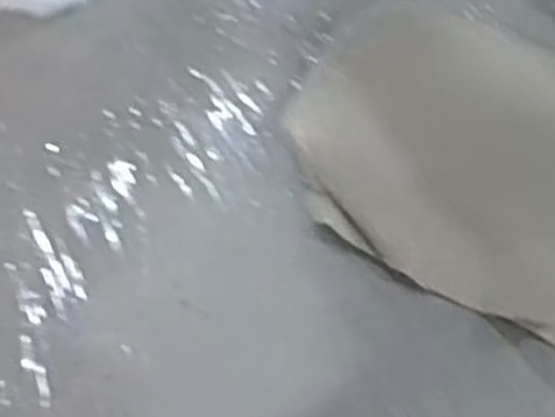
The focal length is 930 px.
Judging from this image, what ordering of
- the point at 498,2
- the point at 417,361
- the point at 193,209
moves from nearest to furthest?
the point at 417,361 → the point at 193,209 → the point at 498,2

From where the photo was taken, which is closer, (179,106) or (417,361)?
(417,361)

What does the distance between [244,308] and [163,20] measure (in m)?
0.295

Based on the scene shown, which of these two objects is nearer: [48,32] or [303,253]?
[303,253]

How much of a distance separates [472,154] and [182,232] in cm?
25.0

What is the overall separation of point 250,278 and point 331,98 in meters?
0.178

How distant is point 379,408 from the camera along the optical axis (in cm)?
71.0

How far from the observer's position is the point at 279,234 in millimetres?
777

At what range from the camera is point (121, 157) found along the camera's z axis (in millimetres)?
820

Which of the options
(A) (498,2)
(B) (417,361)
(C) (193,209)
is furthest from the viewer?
(A) (498,2)

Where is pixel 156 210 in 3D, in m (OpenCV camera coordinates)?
(-0.100, 0.001, 0.797)

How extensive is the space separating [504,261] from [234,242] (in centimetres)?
22.0

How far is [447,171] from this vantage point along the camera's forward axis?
0.773 metres

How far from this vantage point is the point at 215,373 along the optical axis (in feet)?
2.404

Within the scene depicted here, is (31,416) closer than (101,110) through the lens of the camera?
Yes

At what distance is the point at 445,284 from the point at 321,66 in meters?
0.238

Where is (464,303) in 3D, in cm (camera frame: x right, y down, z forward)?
(14.7, 7.4, 72.8)

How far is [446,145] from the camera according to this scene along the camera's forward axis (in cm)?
78.0

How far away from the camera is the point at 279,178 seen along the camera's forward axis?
0.803 metres

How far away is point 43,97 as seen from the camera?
84.6 centimetres

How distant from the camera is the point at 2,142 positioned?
83.0 centimetres

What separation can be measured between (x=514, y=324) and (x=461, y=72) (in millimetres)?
224

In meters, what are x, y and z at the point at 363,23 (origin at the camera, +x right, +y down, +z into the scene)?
(0.081, -0.173, 0.865)
